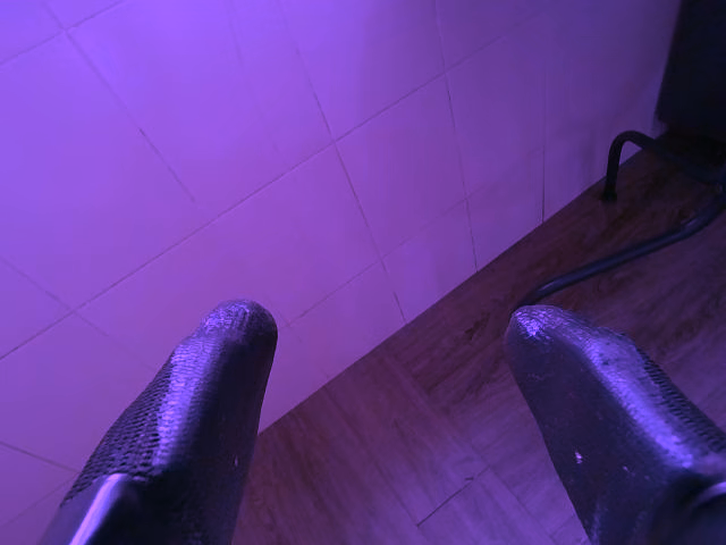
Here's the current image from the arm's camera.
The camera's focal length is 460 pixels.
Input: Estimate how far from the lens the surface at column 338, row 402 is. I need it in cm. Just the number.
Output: 88.3
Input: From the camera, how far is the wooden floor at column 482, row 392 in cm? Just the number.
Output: 81.4
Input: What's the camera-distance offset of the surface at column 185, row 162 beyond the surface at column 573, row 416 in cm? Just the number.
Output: 44.0
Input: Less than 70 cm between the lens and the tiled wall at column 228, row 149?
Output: Yes.
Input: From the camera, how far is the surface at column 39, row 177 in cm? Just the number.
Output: 45.2
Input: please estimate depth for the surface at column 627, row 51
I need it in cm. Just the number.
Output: 83.7
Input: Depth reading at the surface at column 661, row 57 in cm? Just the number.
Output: 89.0
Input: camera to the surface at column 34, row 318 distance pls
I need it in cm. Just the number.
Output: 52.7
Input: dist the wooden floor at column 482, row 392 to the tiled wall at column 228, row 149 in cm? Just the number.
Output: 58.1
